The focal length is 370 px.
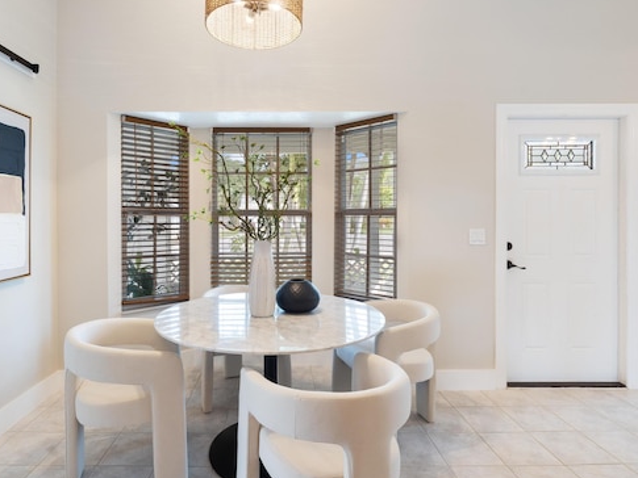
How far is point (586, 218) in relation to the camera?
312 centimetres

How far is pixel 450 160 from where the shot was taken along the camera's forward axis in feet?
9.51

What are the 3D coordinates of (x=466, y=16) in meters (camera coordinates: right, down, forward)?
(1.08, -1.66, 2.88)

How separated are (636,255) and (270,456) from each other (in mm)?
3129

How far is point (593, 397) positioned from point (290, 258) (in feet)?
8.09

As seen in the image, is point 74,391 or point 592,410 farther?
point 592,410

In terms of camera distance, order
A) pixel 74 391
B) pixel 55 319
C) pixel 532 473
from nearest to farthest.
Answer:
pixel 74 391, pixel 532 473, pixel 55 319

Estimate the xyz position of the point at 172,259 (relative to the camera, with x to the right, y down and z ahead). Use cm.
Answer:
(-128, 18, 313)

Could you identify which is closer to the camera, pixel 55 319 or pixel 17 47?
pixel 17 47

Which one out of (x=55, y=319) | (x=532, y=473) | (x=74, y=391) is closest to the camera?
(x=74, y=391)

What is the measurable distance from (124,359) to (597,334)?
342 cm

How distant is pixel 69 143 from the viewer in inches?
102

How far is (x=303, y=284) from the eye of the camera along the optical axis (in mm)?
2091

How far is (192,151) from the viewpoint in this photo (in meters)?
3.14

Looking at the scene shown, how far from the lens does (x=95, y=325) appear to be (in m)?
1.87

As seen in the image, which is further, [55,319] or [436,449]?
[55,319]

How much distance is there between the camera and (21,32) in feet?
7.21

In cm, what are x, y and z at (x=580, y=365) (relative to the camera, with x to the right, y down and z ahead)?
(201, 98, 318)

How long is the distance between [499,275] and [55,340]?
3368 mm

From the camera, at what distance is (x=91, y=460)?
190 centimetres

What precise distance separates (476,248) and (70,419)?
9.09ft

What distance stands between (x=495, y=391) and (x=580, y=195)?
1647mm

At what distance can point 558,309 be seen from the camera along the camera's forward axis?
3.15 m
